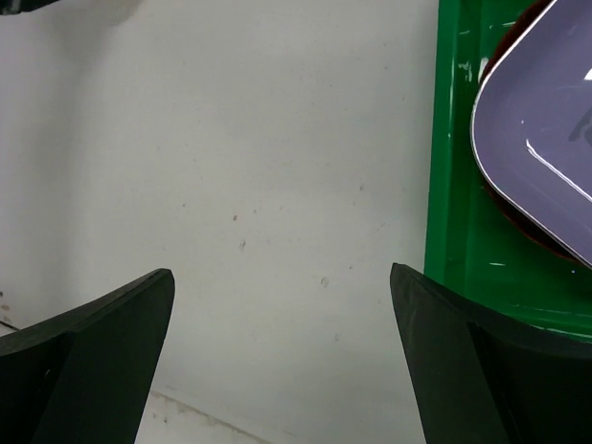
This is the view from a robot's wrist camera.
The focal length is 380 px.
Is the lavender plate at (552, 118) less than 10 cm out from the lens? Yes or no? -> No
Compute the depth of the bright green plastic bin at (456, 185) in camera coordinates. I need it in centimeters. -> 21.7
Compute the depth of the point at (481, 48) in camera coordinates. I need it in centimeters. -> 24.2
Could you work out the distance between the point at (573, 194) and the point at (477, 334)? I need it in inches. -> 6.3
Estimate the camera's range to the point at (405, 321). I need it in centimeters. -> 13.2
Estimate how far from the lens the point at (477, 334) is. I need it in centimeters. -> 8.1
